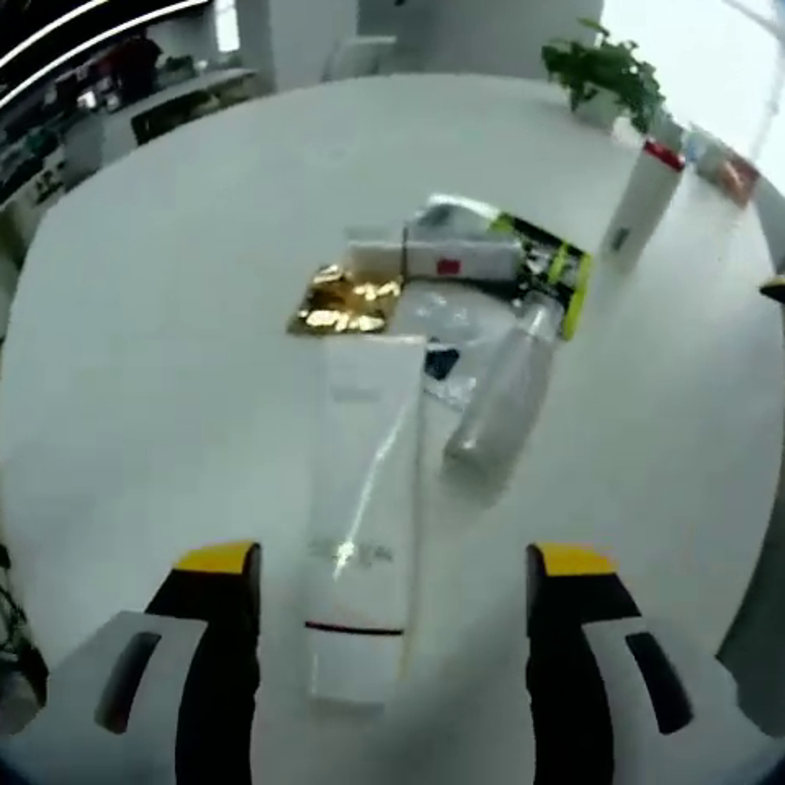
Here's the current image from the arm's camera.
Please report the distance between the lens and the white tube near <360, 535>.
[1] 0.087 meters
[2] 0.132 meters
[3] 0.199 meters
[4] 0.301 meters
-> [2] 0.132 meters
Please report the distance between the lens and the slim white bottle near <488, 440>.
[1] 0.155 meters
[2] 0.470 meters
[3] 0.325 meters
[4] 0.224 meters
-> [1] 0.155 meters
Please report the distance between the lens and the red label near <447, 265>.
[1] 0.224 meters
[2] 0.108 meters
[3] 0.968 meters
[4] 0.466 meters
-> [1] 0.224 meters
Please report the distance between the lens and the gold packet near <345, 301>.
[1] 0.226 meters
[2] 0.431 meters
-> [1] 0.226 meters
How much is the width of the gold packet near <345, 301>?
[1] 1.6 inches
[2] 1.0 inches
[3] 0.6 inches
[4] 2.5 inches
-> [4] 2.5 inches
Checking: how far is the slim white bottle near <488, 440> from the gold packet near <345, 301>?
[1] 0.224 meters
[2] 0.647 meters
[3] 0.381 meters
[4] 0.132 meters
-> [4] 0.132 meters
